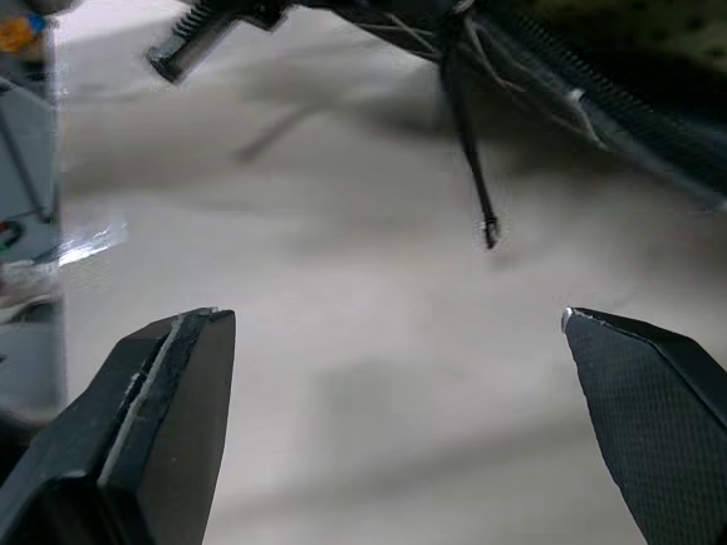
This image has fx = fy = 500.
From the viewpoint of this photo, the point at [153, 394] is 62 mm away.
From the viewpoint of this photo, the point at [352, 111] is 225 mm away.
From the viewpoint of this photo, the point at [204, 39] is 186 mm away.
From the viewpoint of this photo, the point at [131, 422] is 58 mm away.
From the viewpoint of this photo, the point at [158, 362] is 68 mm away.
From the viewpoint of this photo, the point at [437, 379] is 148 mm away.
